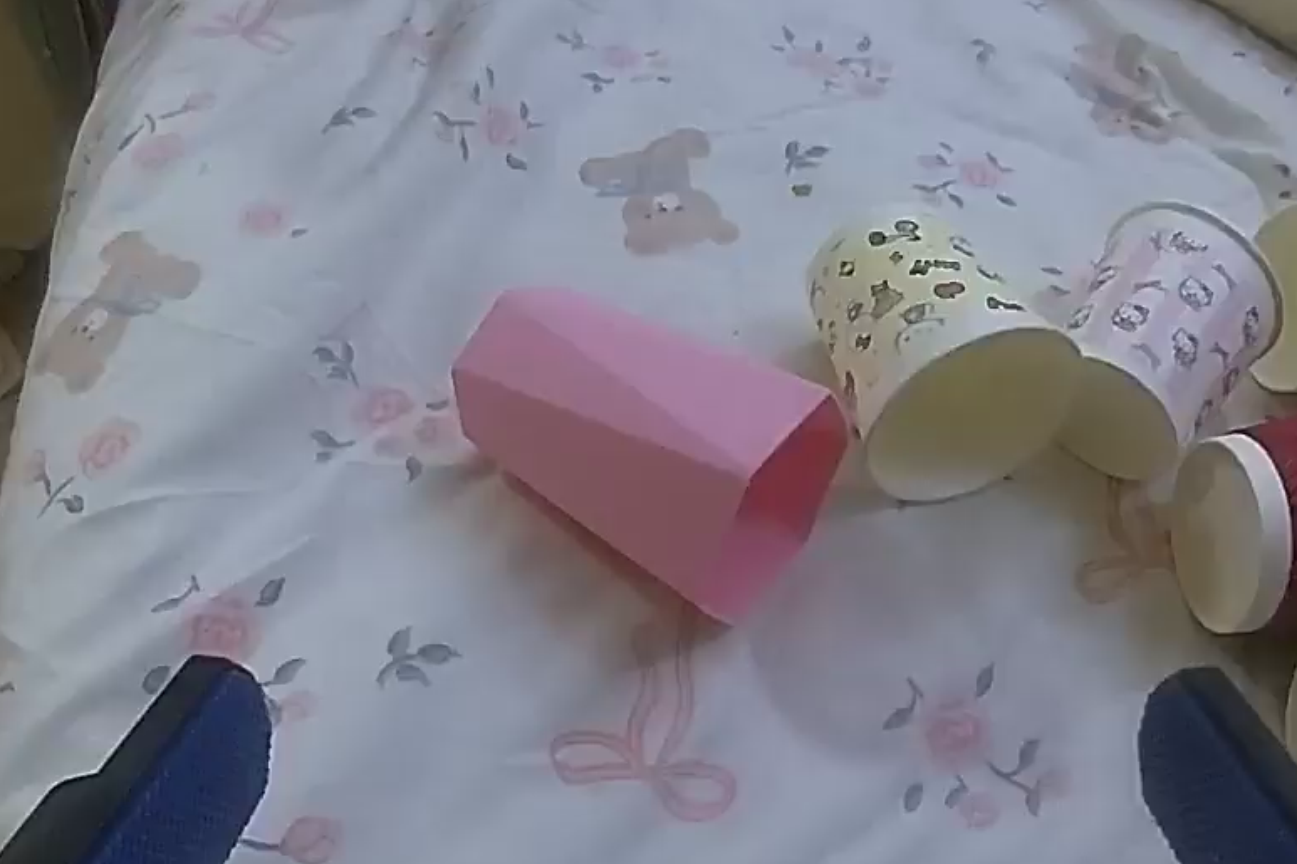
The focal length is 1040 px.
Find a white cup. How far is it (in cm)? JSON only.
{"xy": [950, 378], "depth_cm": 27.1}
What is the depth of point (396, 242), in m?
0.337
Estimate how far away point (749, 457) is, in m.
0.232
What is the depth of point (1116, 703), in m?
0.270
